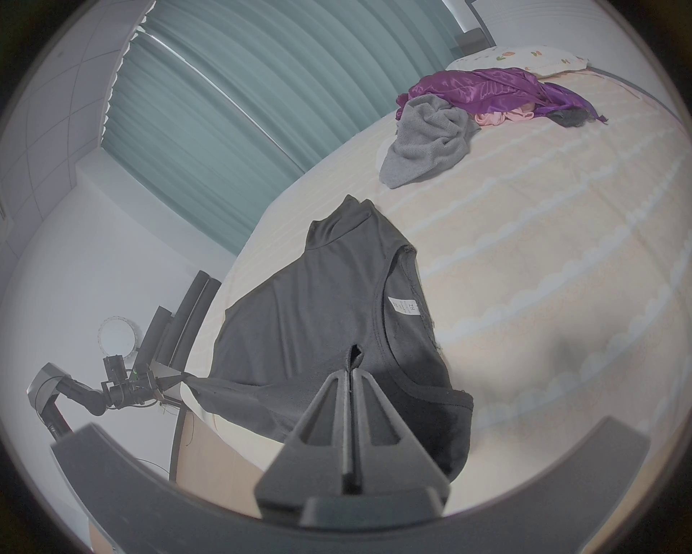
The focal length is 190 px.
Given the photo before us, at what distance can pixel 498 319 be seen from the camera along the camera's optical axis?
131mm

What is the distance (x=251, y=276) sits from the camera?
2.025ft

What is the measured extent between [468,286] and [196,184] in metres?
2.46

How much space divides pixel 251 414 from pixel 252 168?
189.3 centimetres

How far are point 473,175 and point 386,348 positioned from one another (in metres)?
0.28

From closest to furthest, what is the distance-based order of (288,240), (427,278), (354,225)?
1. (427,278)
2. (354,225)
3. (288,240)

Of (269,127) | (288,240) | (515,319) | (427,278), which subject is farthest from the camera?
(269,127)

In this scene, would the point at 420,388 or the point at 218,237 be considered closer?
the point at 420,388

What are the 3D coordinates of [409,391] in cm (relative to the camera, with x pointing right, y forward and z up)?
(5.2, 13.2, -9.2)

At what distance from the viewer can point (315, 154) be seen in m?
1.37

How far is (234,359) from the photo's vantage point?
1.190 ft

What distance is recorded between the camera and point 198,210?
72.25 inches

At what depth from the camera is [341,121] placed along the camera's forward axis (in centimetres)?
115.3

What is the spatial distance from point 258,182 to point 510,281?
6.505ft

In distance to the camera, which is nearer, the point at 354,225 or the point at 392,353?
the point at 392,353

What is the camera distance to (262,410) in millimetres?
199

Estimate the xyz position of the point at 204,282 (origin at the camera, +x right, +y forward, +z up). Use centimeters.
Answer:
(-177.0, 199.6, -7.0)

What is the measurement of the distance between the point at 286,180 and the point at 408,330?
1786mm

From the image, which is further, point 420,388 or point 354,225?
point 354,225

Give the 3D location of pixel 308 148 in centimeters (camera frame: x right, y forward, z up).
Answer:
(-30.2, 133.1, 105.4)

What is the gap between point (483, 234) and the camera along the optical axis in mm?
178

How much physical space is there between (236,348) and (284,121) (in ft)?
5.22

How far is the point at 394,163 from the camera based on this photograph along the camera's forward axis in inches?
12.85
